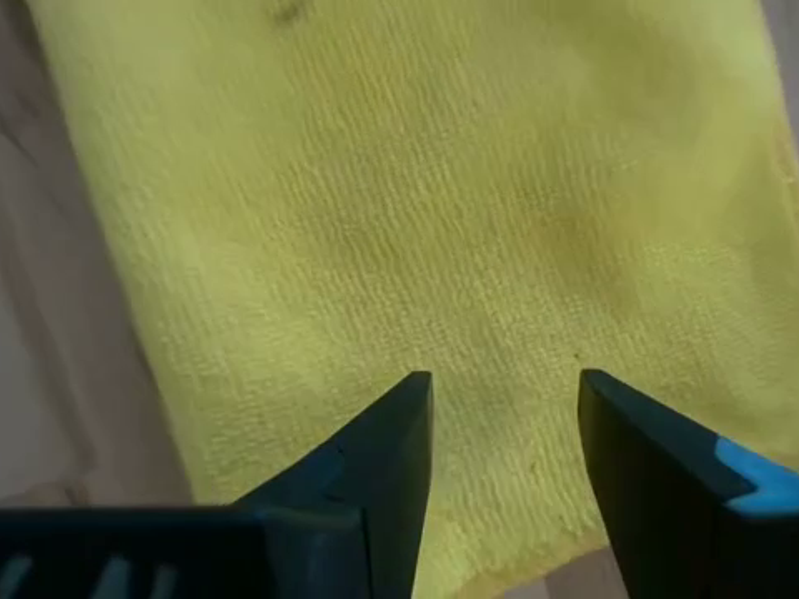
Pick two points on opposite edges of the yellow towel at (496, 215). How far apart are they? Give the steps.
Actual size ~ 15.6 cm
Edge pixels: (143, 337), (785, 117)
Size in pixels = sqrt((785 - 143)**2 + (337 - 117)**2) = 679 px
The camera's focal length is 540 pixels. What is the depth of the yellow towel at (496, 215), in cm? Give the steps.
Depth = focal length * actual size / size in pixels = 540 * 15.6 / 679 = 12.4 cm
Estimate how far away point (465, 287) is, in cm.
12.3
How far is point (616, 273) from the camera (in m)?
0.126
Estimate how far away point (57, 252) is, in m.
0.117
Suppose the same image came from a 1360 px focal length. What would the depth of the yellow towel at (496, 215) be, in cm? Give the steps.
Depth = focal length * actual size / size in pixels = 1360 * 15.6 / 679 = 31.2 cm
